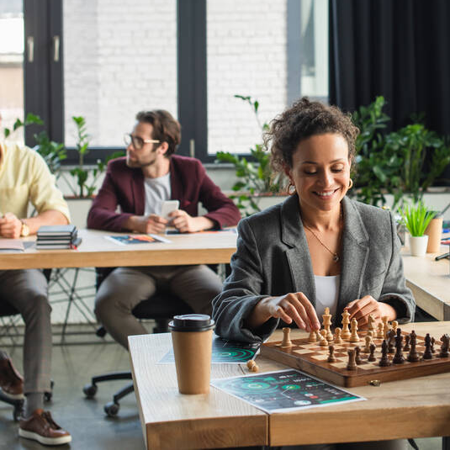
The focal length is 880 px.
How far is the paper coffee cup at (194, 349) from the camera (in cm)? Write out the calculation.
Edges: (191, 314), (191, 395)
Actual size ≈ 13.3 cm
Size in the image = 395 - 314 = 81 px
Distance from the camera = focal length * actual size / size in the image = 880 * 13.3 / 81 = 144.5 cm
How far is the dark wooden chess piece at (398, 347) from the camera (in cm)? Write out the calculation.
Edges: (398, 334), (398, 363)
Actual size ≈ 5.2 cm
Size in the image = 363 - 334 = 29 px
Distance from the camera = focal length * actual size / size in the image = 880 * 5.2 / 29 = 157.8 cm
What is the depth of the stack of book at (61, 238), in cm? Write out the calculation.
Edges: (35, 239), (81, 238)
Actual size ≈ 17.2 cm
Size in the image = sqrt((81 - 35)^2 + (239 - 238)^2) = 46 px
Distance from the camera = focal length * actual size / size in the image = 880 * 17.2 / 46 = 329.0 cm
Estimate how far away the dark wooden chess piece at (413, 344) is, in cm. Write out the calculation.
Edges: (413, 330), (413, 362)
Actual size ≈ 5.6 cm
Size in the image = 362 - 330 = 32 px
Distance from the camera = focal length * actual size / size in the image = 880 * 5.6 / 32 = 154.0 cm
